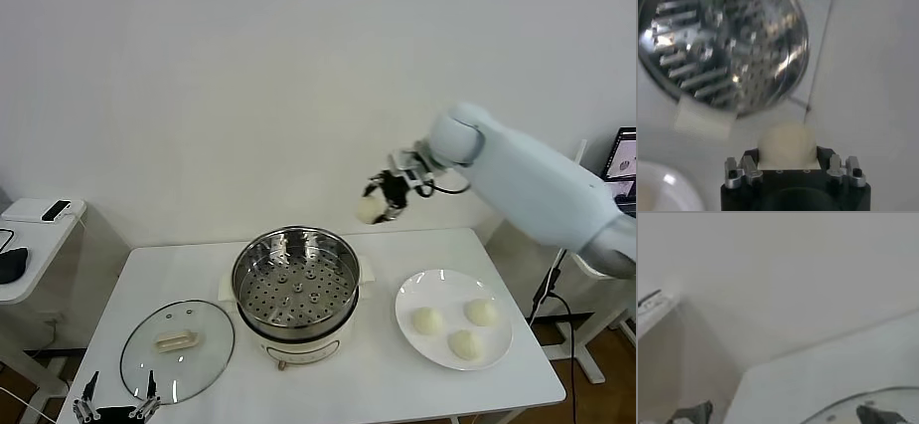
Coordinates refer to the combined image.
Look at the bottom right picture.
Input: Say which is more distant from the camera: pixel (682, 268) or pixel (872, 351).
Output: pixel (682, 268)
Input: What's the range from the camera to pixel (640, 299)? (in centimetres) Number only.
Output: 79.3
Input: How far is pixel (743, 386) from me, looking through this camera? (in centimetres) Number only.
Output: 73.3
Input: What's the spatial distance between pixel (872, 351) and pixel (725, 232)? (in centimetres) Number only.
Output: 35.5
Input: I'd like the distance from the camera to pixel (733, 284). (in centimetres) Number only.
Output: 75.6
